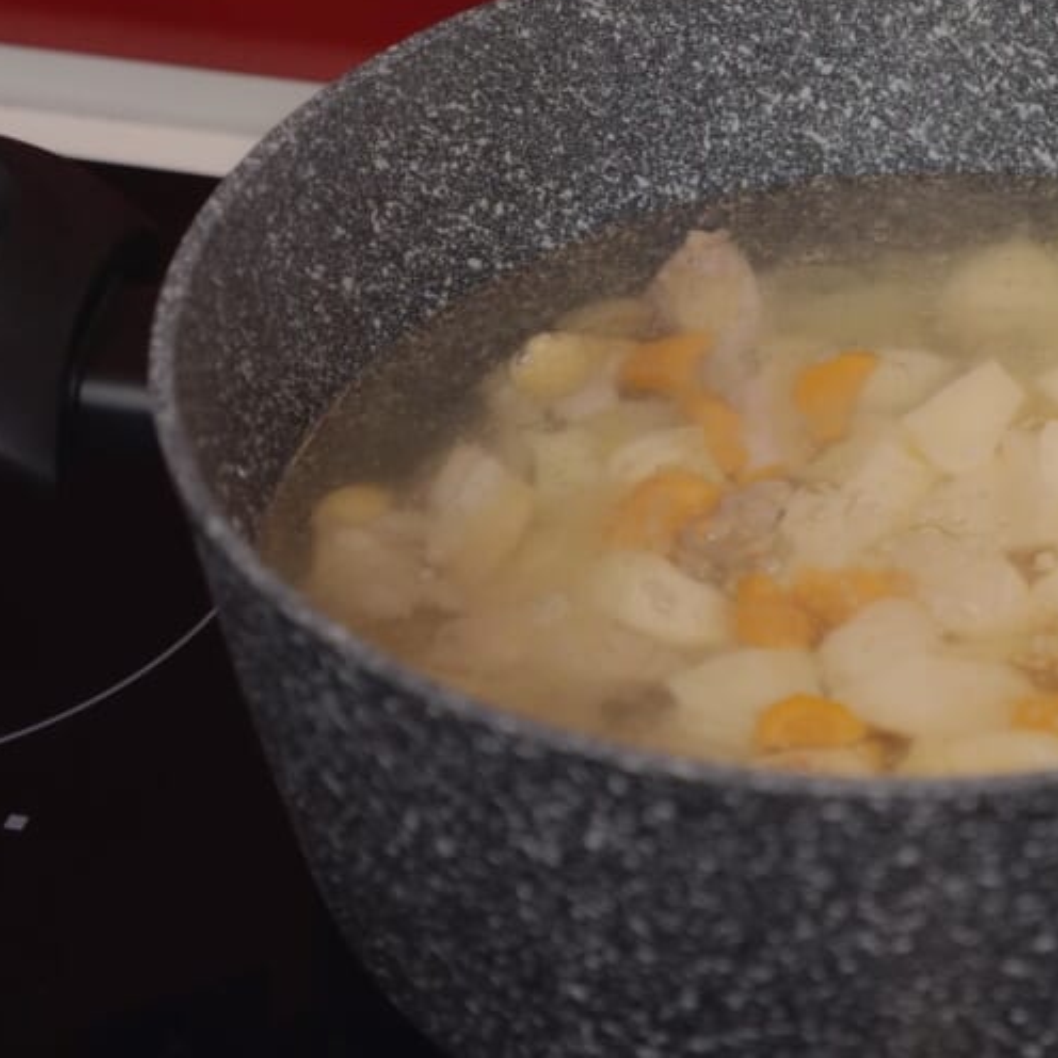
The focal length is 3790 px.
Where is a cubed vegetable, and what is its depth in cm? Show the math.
Pixel: (935, 696)
Edges: (835, 696), (1029, 694)
Size in the image = √((1029 − 835)² + (696 − 694)²) = 194 px
Real size ≈ 3.2 cm
Distance from the camera = focal length × real size / size in the image = 3790 × 3.2 / 194 = 62.5 cm
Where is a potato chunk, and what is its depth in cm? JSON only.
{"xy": [997, 754], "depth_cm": 60.3}
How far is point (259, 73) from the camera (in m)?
0.877
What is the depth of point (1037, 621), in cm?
64.1
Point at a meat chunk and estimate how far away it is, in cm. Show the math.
Pixel: (713, 301)
Edges: (690, 229), (741, 380)
Size in the image = √((741 − 690)² + (380 − 229)²) = 159 px
Real size ≈ 3.0 cm
Distance from the camera = focal length × real size / size in the image = 3790 × 3.0 / 159 = 71.5 cm
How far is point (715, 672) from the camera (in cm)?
62.9
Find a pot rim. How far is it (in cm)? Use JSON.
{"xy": [1014, 781], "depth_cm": 51.1}
